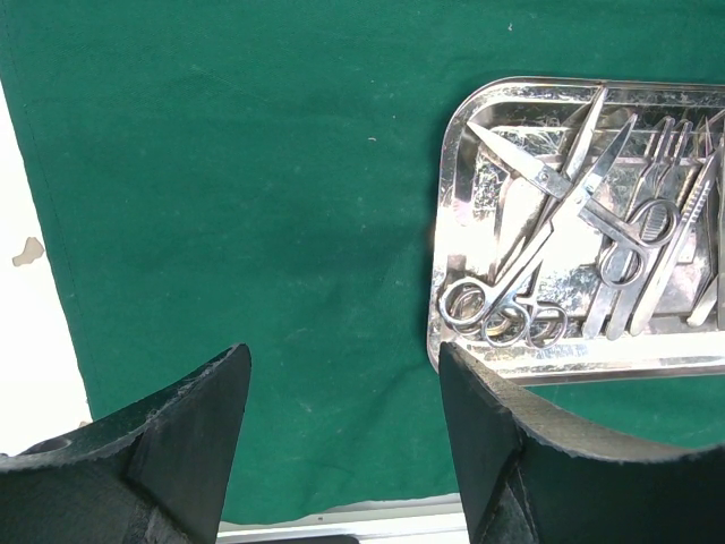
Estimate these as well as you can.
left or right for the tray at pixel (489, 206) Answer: I'd say right.
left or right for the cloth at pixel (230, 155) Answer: I'd say left.
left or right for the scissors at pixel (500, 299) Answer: I'd say right.
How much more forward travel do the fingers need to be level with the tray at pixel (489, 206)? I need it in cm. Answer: Still 9.7 cm.
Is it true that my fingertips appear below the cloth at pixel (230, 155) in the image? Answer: Yes.
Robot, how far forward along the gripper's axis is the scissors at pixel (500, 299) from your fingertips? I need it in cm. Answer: About 7.3 cm, forward only.
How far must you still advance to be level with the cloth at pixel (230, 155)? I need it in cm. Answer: The cloth at pixel (230, 155): 9.8 cm.
